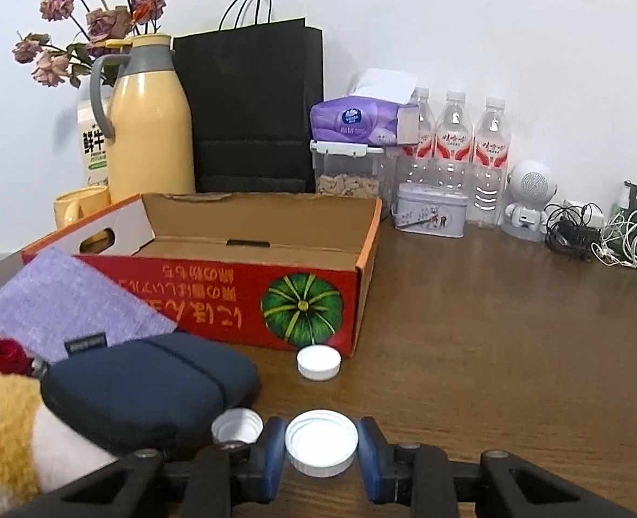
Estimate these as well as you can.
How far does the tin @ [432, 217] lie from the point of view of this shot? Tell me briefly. 22.8 inches from the camera.
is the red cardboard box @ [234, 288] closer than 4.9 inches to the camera no
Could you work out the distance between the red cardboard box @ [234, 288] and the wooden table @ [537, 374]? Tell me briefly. About 9.5 inches apart.
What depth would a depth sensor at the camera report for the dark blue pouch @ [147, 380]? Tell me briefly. Approximately 6.1 inches.
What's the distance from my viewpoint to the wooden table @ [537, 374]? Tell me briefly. About 10.7 inches from the camera.
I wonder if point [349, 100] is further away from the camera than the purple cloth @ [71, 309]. yes
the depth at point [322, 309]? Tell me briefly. Roughly 10.9 inches from the viewpoint.
